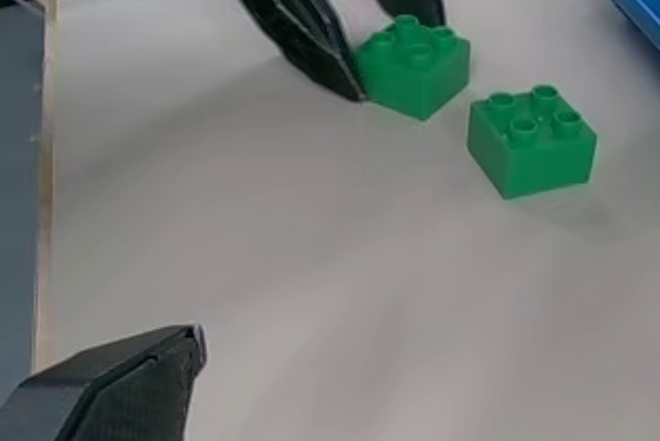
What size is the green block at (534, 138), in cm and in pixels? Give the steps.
Actual size ≈ 4.0 cm
Endpoints: (470, 153), (589, 127)
Size in pixels = √((589 - 470)² + (153 - 127)²) = 122 px
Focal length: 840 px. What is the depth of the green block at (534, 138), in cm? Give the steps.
Depth = focal length · actual size / size in pixels = 840 · 4.0 / 122 = 27.5 cm
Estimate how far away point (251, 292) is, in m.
0.231
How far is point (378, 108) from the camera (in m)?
0.300
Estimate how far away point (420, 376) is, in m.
0.212
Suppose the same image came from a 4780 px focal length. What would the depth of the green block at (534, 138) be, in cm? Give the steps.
Depth = focal length · actual size / size in pixels = 4780 · 4.0 / 122 = 156.7 cm
